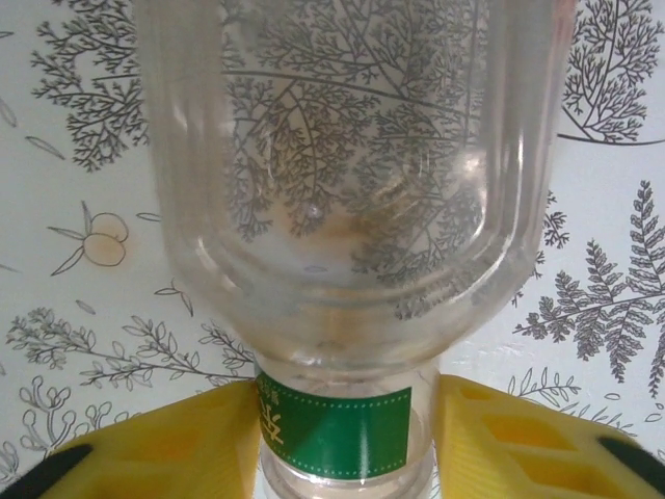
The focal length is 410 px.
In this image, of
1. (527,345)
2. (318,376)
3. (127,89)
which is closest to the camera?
(318,376)

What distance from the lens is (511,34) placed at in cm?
10.1

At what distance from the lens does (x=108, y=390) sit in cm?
11.8

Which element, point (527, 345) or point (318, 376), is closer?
point (318, 376)

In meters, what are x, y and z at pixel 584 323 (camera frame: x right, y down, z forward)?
(0.075, 0.022, 0.121)

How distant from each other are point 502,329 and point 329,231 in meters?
0.059

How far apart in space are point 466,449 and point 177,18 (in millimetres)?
111

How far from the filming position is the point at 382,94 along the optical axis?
0.103 metres

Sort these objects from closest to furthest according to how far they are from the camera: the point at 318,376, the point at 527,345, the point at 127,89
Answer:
the point at 318,376, the point at 127,89, the point at 527,345

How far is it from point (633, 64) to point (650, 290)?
6.4 centimetres

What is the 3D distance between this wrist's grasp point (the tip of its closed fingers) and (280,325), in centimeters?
2.8

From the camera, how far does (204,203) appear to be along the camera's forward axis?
4.23 inches

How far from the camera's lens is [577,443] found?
62mm

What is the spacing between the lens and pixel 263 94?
0.102 meters

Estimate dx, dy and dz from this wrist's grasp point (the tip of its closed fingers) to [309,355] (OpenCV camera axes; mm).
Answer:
(-9, -6, 15)

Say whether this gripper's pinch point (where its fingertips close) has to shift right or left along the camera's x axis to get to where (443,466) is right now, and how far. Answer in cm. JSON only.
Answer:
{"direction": "right", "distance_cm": 2.0}

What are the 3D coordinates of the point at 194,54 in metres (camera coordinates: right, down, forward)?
(-0.035, -0.048, 0.099)

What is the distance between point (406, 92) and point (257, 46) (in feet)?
0.128

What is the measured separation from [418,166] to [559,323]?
0.211ft

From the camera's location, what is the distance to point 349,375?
71mm

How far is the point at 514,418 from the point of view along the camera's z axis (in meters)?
0.070

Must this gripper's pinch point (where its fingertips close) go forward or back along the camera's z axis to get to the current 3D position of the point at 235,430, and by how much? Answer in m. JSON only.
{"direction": "back", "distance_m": 0.019}

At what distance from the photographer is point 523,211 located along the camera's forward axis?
11.2 cm

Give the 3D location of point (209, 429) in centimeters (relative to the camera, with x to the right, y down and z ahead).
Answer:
(-2.2, 3.1, 6.9)

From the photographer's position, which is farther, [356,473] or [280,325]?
[280,325]

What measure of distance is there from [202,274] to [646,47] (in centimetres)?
13.1
